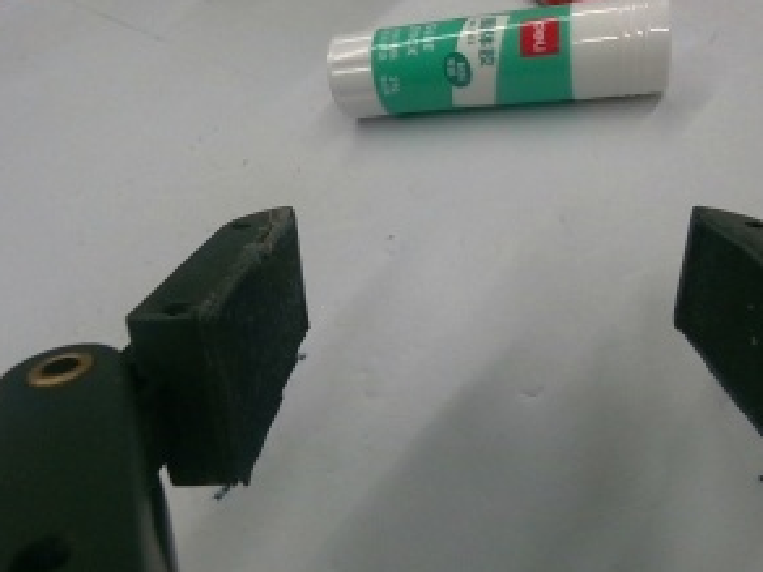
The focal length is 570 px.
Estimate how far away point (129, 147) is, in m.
0.204
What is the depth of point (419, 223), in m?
0.154
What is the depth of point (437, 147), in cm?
16.9
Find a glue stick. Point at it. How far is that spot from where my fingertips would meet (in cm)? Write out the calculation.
Where the fingertips would meet: pixel (488, 258), depth ≈ 10.8 cm
Glue stick: pixel (584, 50), depth ≈ 15.0 cm
Forward = object depth - fingertip depth = 15.0 - 10.8 = 4.2 cm
Right of the fingertips ≈ 2.7 cm
Down from the fingertips ≈ -5.7 cm
Total distance = sqrt(forward^2 + right^2 + down^2) = sqrt(4.2^2 + 2.7^2 + (-5.7)^2) = 7.6 cm
